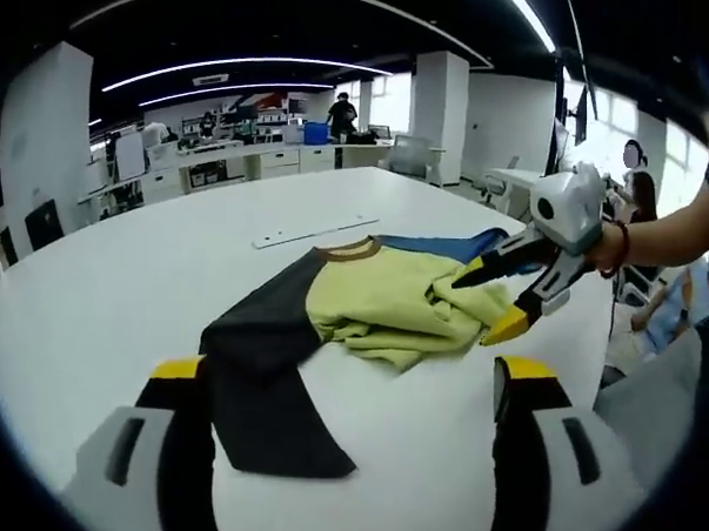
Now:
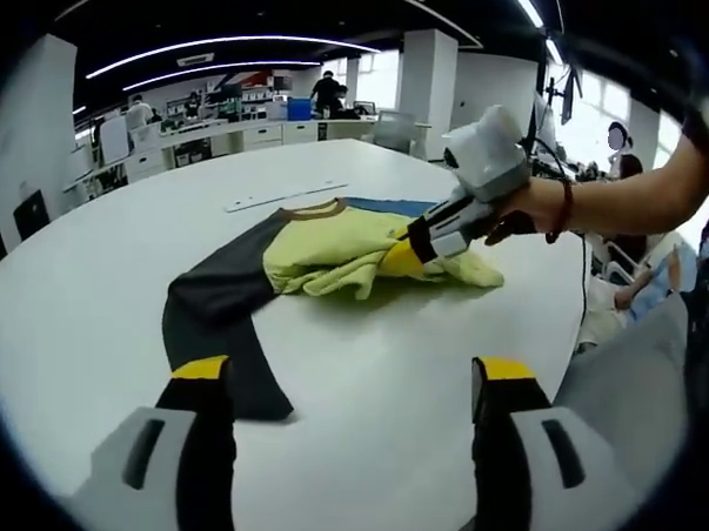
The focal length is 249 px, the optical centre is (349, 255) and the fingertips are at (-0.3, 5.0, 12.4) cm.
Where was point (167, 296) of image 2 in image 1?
[201, 343]
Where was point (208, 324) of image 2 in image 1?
[252, 378]
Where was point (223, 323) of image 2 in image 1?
[269, 377]
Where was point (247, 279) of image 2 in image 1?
[290, 328]
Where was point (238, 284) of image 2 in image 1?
[281, 334]
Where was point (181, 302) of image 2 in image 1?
[219, 352]
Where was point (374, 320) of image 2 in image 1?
[424, 372]
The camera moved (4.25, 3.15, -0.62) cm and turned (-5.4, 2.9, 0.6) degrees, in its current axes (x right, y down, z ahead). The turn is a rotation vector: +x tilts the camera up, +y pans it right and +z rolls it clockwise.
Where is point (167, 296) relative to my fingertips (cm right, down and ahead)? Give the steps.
Match in image 1: (201, 343)
Lens distortion: too large to triangulate
Depth ≈ 24.8 cm
Right of the camera ≈ -23.0 cm
Down from the camera ≈ 5.1 cm
From the fingertips = (right, down, depth) − fingertips = (-23.0, 5.1, 24.8) − (-0.3, 5.0, 12.4) = (-22.7, 0.1, 12.4) cm
Between the fingers? no
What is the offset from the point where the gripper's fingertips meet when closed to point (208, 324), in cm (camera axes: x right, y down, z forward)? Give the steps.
Match in image 1: (252, 378)
Lens distortion: too large to triangulate
Depth ≈ 22.3 cm
Right of the camera ≈ -14.8 cm
Down from the camera ≈ 7.2 cm
From the fingertips = (right, down, depth) − fingertips = (-14.8, 7.2, 22.3) − (-0.3, 5.0, 12.4) = (-14.5, 2.2, 9.9) cm
Between the fingers? no
